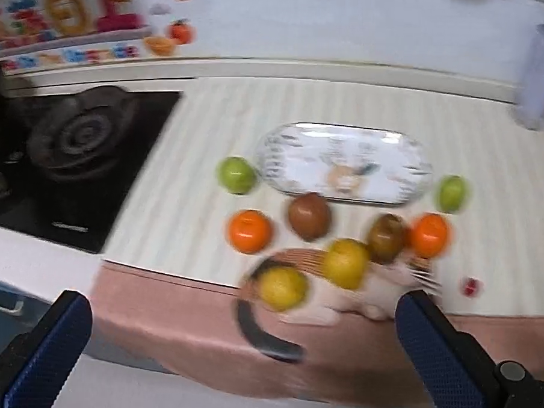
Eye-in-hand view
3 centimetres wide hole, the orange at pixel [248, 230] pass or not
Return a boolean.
false

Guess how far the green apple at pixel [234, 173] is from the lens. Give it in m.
0.556 metres

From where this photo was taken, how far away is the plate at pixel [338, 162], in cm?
59.4 centimetres

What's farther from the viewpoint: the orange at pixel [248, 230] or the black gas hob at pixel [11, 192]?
the black gas hob

